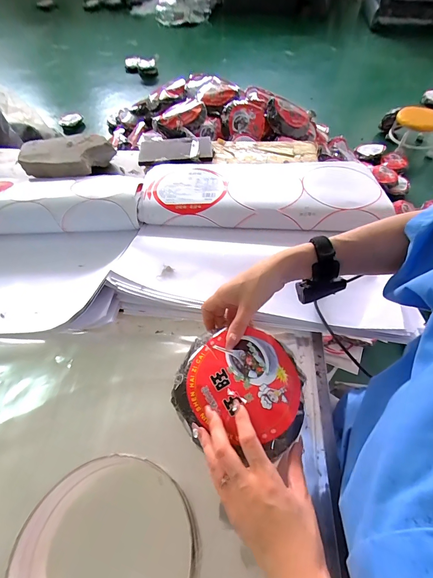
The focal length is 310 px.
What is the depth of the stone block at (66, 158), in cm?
77.5
